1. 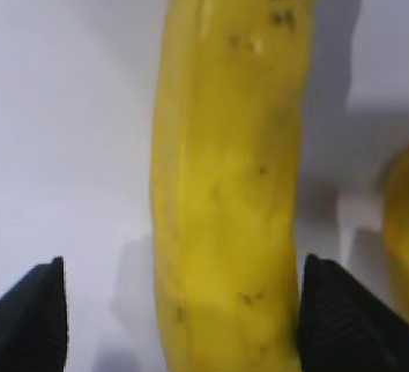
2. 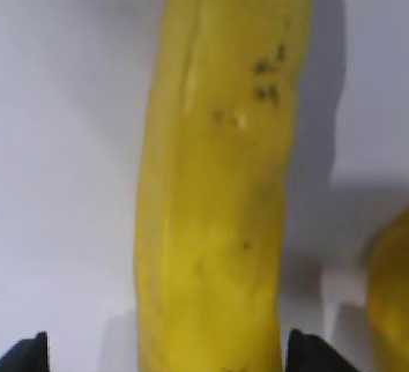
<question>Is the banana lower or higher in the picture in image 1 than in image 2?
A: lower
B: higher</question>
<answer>B: higher</answer>
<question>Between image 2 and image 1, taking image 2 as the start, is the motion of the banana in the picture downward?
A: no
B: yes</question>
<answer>A: no</answer>
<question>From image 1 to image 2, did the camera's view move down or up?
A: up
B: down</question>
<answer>A: up</answer>
